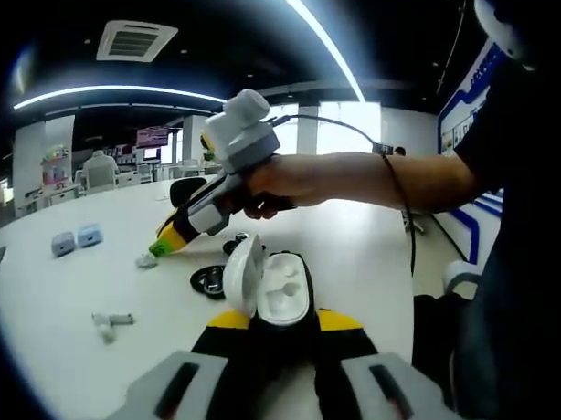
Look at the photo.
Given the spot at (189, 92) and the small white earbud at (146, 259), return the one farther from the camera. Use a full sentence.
Of the spot at (189, 92) and the small white earbud at (146, 259), the more distant from the viewpoint is the spot at (189, 92).
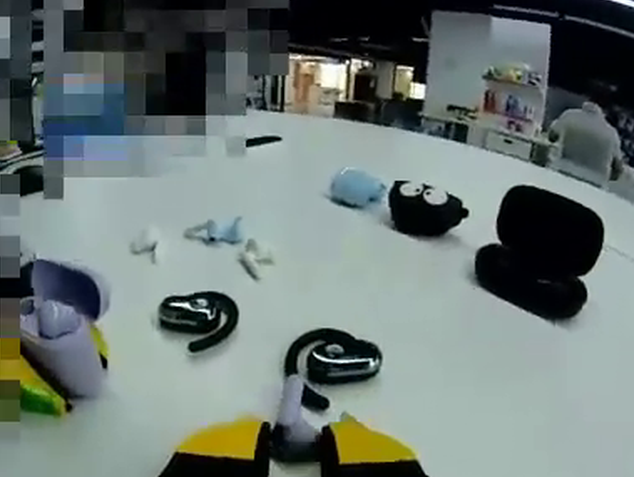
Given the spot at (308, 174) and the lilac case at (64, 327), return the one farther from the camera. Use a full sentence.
Of the spot at (308, 174) and the lilac case at (64, 327), the more distant from the viewpoint is the spot at (308, 174).
